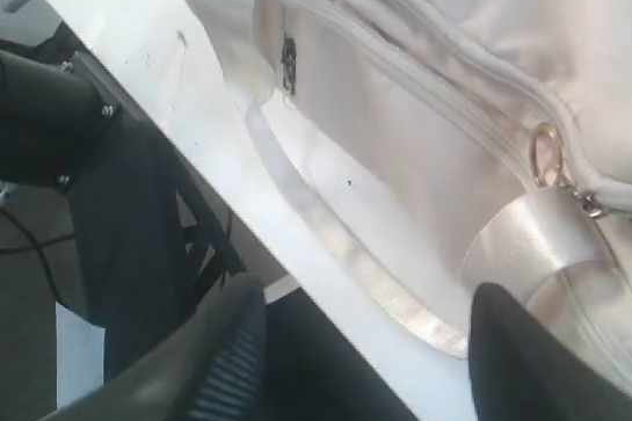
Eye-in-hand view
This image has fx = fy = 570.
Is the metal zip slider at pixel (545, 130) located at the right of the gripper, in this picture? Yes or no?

Yes.

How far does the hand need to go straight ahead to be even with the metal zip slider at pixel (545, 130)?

12.7 cm.

